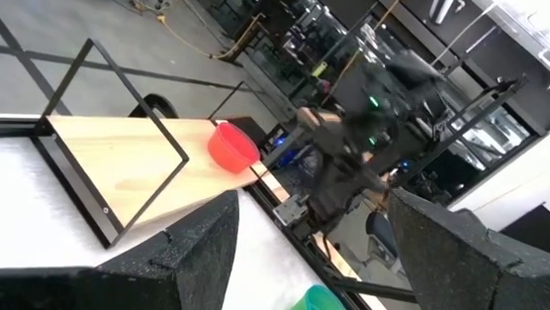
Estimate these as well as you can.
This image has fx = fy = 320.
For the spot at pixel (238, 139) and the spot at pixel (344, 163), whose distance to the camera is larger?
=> The spot at pixel (238, 139) is farther.
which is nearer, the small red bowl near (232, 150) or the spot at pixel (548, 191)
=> The small red bowl near (232, 150) is in front.
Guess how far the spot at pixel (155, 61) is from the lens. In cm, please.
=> The camera is 326 centimetres from the spot at pixel (155, 61).
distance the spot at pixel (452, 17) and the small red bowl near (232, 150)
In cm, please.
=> They're about 398 centimetres apart.
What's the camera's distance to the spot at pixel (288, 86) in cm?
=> 431 centimetres or so.
